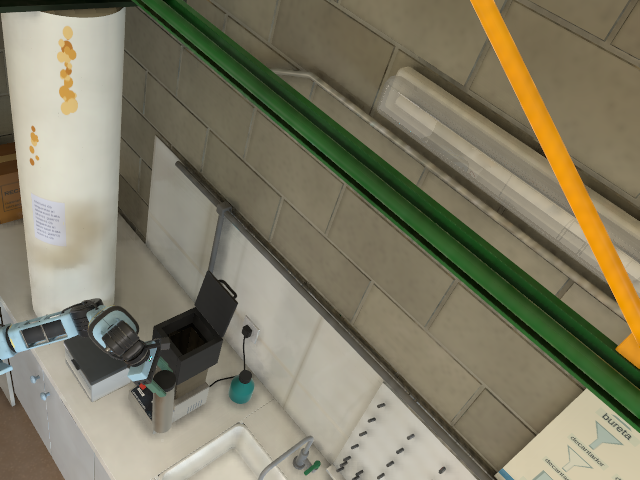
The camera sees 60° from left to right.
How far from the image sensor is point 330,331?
1752 millimetres

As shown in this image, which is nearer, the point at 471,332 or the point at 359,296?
the point at 471,332

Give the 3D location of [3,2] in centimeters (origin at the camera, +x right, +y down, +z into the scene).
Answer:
(-72.6, -54.5, 127.0)

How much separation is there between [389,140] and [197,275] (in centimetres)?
120.5

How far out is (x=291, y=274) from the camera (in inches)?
71.03

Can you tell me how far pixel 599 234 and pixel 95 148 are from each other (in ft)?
4.69

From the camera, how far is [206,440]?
1945mm

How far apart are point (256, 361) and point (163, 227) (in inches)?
27.65

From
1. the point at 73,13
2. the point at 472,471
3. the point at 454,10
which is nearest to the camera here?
the point at 454,10

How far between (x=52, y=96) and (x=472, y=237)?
123.0 centimetres

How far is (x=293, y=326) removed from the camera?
189.1 cm

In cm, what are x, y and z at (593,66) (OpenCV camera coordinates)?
(48.3, -30.6, 97.7)

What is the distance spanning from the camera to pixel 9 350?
5.426 feet

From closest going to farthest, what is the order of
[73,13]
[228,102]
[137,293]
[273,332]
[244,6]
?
[73,13] → [244,6] → [228,102] → [273,332] → [137,293]

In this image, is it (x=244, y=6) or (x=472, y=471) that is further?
(x=244, y=6)

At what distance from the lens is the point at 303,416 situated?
2031 mm

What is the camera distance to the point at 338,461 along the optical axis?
1.94 metres

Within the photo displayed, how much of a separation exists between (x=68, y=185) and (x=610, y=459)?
1591 millimetres

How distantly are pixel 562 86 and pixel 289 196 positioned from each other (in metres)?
0.88

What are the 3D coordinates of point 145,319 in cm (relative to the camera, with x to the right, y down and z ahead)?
(-70.7, 32.2, 224.4)

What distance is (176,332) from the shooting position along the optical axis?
72.54 inches

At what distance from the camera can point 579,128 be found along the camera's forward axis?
1027mm

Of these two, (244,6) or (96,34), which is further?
(244,6)
